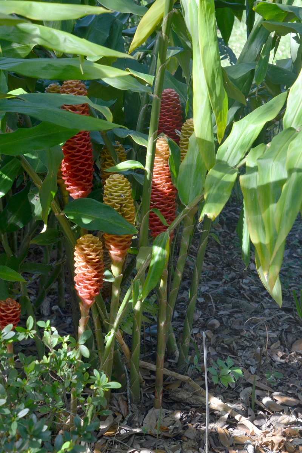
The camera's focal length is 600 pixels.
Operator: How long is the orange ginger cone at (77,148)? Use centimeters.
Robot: 23.6
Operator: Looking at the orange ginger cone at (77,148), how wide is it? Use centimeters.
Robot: 6.0
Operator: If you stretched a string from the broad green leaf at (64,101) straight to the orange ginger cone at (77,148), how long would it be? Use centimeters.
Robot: 13.5
